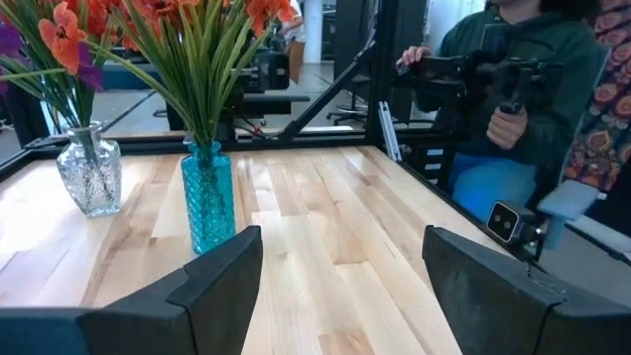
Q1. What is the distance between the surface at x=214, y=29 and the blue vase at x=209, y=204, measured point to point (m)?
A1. About 0.182 m.

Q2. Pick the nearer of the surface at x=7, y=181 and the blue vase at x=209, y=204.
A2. Should be the blue vase at x=209, y=204.

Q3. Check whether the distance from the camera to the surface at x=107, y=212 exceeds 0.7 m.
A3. no

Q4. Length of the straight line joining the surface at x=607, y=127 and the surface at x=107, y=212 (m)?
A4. Around 2.532 m, point to point.

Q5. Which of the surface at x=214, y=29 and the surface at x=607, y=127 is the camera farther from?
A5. The surface at x=607, y=127 is further.

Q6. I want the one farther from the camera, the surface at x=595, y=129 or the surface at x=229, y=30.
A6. The surface at x=595, y=129, it's more distant.

